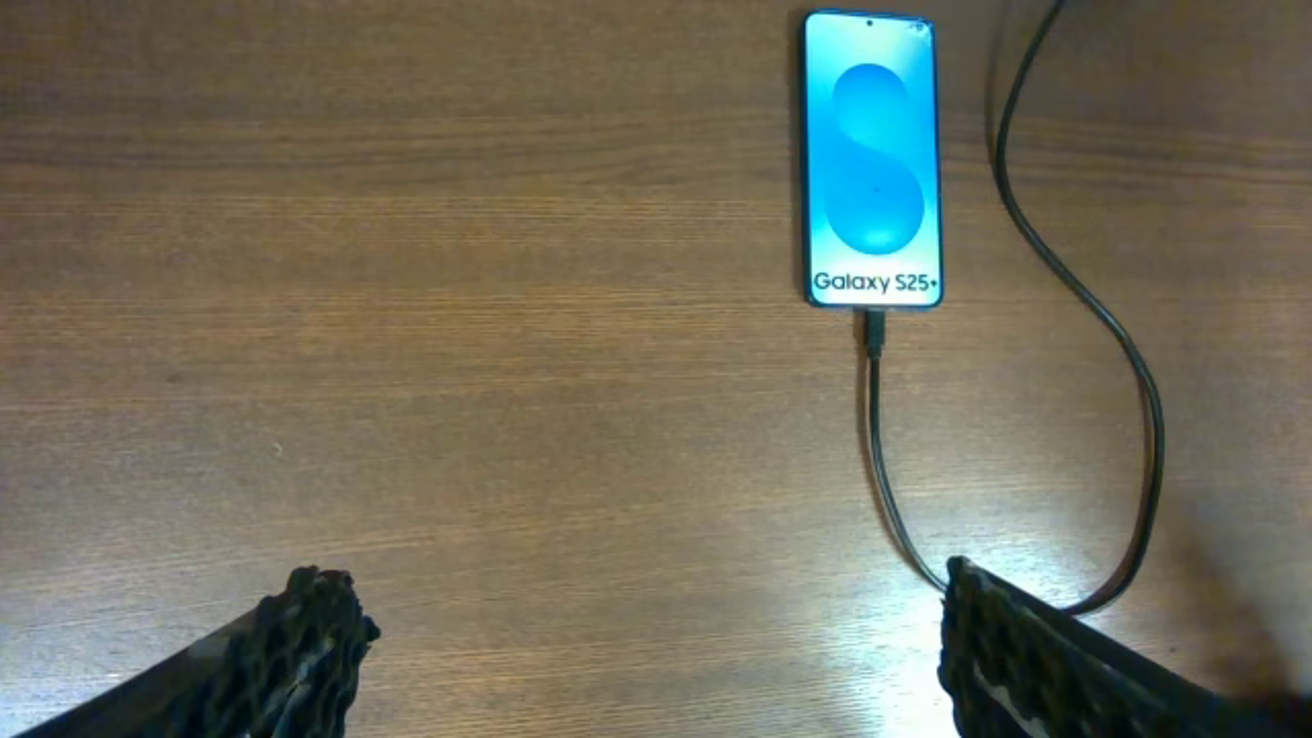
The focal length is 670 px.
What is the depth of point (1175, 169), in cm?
38.9
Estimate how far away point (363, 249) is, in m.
0.311
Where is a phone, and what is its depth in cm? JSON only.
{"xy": [872, 228], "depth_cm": 34.3}
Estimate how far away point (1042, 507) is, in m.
0.362
